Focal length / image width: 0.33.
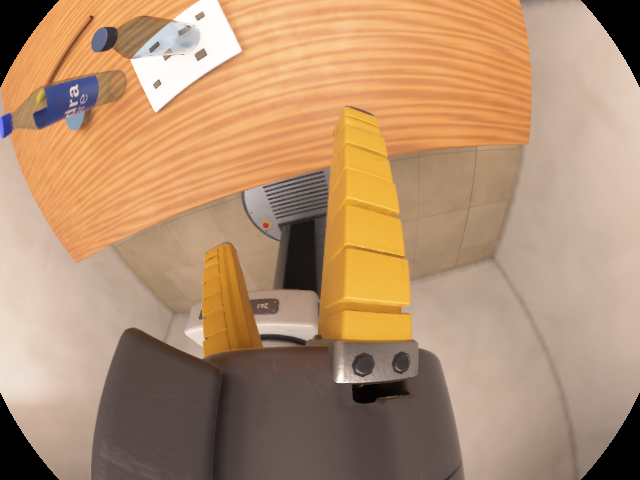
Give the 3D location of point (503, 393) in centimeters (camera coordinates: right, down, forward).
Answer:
(128.3, 107.3, 81.1)

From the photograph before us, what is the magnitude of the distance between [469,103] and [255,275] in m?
1.715

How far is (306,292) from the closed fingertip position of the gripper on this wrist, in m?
0.267

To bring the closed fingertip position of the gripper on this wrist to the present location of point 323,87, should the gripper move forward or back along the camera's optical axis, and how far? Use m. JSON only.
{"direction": "forward", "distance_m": 0.170}

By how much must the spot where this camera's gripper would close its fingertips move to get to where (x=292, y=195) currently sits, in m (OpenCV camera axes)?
(-0.123, -0.198, 0.829)

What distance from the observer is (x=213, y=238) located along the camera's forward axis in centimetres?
142.3

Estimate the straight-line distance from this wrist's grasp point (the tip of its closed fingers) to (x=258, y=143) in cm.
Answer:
31.5

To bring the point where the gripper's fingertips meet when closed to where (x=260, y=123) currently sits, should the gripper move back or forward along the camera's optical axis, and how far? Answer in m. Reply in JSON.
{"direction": "forward", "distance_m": 0.207}

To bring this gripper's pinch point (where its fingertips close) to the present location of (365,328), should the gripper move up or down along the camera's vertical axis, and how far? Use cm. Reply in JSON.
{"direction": "down", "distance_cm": 2.5}

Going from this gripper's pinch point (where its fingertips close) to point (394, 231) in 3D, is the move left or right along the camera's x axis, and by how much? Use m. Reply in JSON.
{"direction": "right", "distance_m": 0.023}

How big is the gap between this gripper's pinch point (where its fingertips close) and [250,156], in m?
0.324

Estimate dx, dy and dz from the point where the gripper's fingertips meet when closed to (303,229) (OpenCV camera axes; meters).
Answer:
(-0.073, -0.041, 0.853)

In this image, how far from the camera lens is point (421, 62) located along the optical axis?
10.57 inches

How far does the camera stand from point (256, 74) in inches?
11.28

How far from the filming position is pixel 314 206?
39.86 inches

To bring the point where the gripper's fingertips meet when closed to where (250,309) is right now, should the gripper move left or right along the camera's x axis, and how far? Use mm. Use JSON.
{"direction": "left", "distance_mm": 33}

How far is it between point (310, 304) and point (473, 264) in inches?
80.35

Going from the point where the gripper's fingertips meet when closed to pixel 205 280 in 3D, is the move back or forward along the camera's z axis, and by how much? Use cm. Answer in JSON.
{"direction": "back", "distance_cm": 2.8}

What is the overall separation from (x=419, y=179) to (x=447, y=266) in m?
0.994

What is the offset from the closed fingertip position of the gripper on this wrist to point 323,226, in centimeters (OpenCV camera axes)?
(2.0, -5.4, 83.4)
